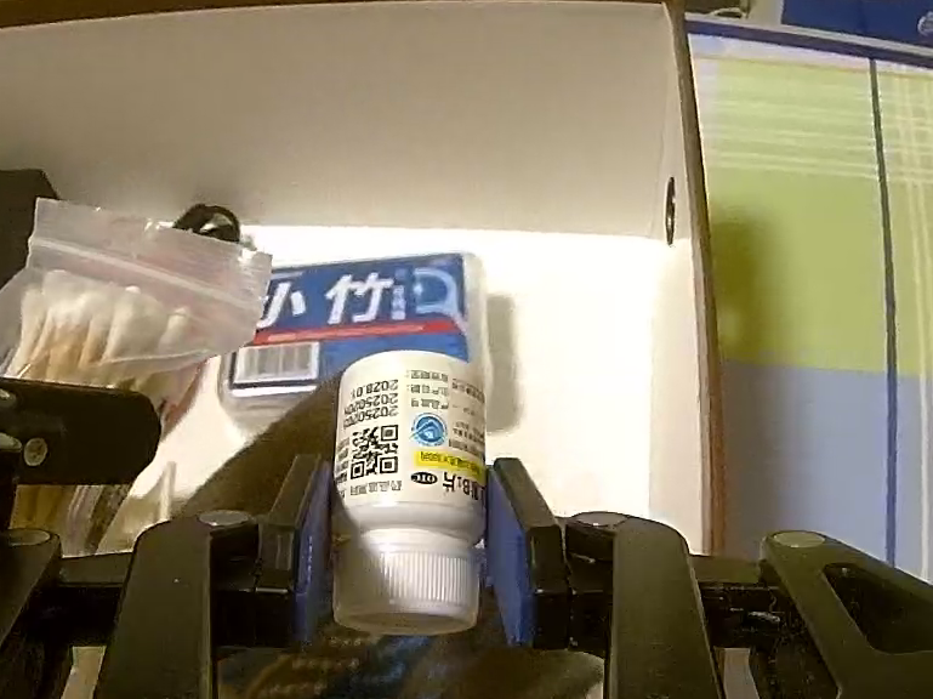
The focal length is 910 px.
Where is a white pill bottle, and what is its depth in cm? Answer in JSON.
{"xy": [411, 493], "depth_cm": 13.1}
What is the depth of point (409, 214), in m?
0.34
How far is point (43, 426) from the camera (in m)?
0.14
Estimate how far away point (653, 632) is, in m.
0.07
